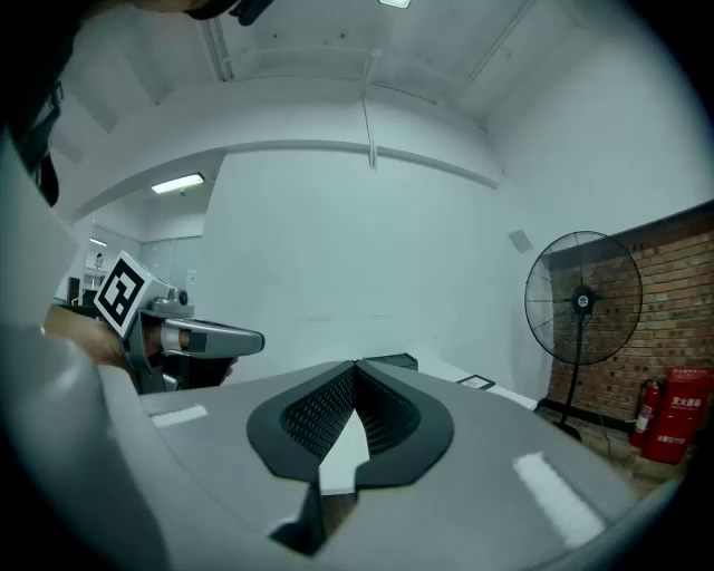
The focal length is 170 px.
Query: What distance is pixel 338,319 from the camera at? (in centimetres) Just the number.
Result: 83.7
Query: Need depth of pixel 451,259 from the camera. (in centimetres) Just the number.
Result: 101.3
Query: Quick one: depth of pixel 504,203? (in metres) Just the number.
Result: 1.247
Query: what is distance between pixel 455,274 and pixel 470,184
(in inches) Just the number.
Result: 34.4
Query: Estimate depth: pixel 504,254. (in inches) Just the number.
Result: 44.8
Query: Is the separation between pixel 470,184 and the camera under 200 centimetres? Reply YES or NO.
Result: YES
